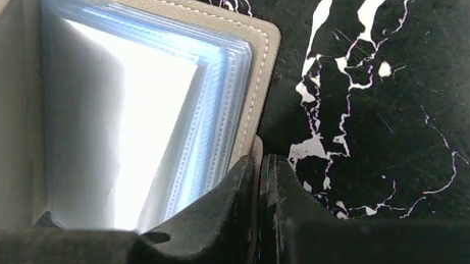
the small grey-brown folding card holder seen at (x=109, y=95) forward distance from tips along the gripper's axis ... 0.9 inches
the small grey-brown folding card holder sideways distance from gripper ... left by 2.3 inches
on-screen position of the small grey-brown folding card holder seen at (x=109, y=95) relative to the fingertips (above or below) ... above
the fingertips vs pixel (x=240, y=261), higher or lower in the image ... higher
